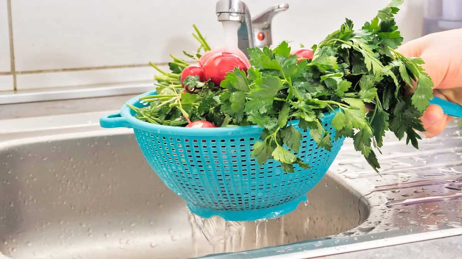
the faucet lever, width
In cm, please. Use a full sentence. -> Measured across, the faucet lever comes to 3.3 centimetres.
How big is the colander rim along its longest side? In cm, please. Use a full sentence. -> A ruler laid along the colander rim would read about 19.0 centimetres.
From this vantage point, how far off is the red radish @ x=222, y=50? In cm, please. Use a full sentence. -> The red radish @ x=222, y=50 is at a depth of 77.8 centimetres.
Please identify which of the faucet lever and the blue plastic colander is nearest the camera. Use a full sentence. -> The faucet lever and the blue plastic colander differ in depth, and the closer of them is the blue plastic colander.
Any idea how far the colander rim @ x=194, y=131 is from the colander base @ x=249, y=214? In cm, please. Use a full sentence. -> The distance separating the colander rim @ x=194, y=131 and the colander base @ x=249, y=214 is roughly 12.2 centimetres.
